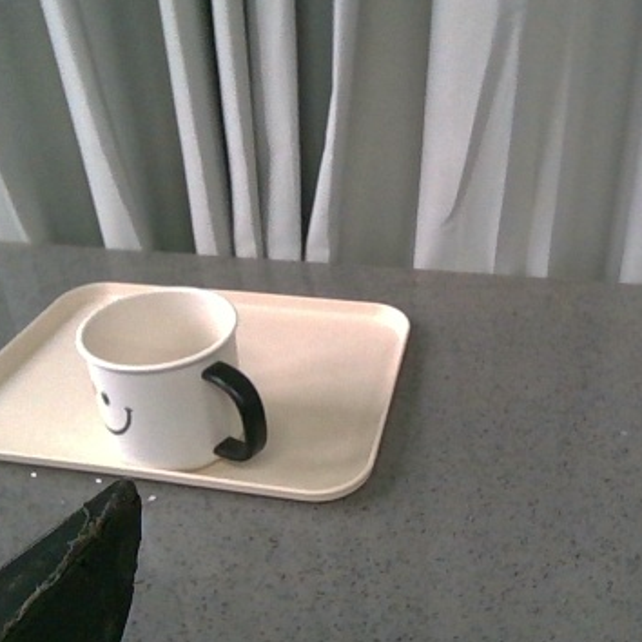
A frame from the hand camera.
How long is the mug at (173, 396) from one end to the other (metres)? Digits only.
0.12
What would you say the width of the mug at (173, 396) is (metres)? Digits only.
0.08
